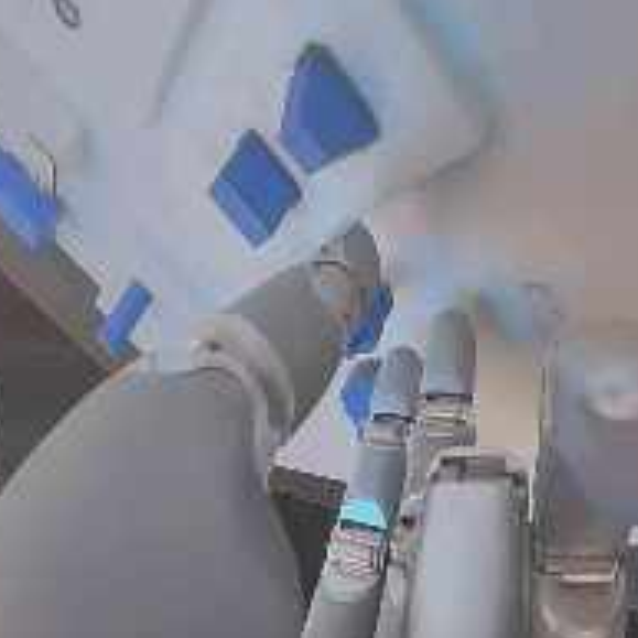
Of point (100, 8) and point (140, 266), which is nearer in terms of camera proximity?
point (100, 8)

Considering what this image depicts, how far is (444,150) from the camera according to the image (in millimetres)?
102

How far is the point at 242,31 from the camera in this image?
111 millimetres

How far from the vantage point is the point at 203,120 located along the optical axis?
0.470 ft

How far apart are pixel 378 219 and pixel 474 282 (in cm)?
3.3

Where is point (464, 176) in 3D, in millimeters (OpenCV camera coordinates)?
(37, -30, 112)

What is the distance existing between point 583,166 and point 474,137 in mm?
25

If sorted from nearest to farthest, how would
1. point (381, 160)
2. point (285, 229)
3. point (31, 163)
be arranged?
point (381, 160)
point (285, 229)
point (31, 163)

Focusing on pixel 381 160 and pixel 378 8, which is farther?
pixel 381 160

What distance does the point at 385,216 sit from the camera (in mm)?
138

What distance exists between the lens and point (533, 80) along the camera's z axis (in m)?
0.086

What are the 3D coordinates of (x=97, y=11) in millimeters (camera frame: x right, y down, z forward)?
(-68, -84, 126)

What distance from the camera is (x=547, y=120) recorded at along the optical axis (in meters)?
0.090

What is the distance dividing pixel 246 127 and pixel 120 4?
50 millimetres

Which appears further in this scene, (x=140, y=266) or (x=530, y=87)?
(x=140, y=266)

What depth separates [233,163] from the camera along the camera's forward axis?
127 mm

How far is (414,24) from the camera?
89 millimetres

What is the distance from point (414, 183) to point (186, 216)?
0.116 metres

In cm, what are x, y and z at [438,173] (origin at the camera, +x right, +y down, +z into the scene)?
(3.1, -3.1, 11.6)

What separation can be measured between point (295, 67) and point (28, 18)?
12.8cm

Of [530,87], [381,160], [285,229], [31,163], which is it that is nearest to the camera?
[530,87]

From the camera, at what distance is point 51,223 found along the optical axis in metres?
0.270

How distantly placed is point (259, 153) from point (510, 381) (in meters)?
0.104
